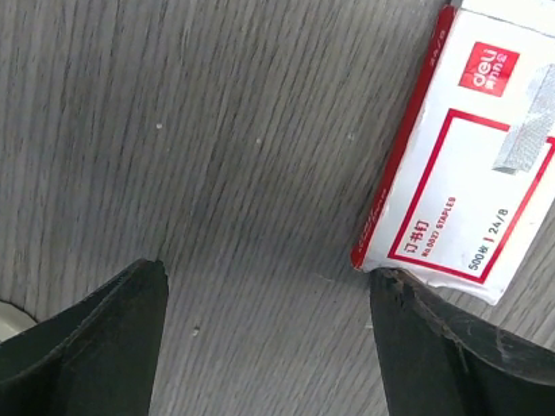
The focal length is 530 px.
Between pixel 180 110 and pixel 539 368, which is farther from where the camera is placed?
pixel 180 110

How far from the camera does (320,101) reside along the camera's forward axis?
13.1 cm

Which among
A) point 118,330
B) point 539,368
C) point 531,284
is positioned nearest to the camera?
point 539,368

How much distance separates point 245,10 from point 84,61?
0.137ft

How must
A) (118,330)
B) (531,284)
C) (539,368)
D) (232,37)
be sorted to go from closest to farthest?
(539,368) < (118,330) < (232,37) < (531,284)

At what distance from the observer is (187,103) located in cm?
13.3

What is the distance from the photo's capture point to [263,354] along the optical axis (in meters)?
0.17

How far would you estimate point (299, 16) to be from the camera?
4.82 inches

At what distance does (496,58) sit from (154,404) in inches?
5.86

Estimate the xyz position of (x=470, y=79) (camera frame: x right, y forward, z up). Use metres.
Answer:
(0.043, 0.117, 0.028)

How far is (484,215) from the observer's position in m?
0.13

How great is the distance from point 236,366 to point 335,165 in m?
0.07

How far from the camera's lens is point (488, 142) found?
0.398 feet

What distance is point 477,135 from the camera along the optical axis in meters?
0.12

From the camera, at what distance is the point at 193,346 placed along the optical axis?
0.17m

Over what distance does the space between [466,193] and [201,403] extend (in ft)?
0.37

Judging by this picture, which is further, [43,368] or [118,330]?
[118,330]

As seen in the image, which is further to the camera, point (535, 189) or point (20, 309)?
point (20, 309)

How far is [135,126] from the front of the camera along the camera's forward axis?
0.14 metres

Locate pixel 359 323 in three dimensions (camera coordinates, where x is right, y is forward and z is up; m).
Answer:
(0.025, 0.160, -0.035)

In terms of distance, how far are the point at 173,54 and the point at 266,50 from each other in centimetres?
2.3

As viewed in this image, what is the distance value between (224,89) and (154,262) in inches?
2.02

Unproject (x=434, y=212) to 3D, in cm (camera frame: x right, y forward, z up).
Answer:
(3.8, 13.0, -0.1)
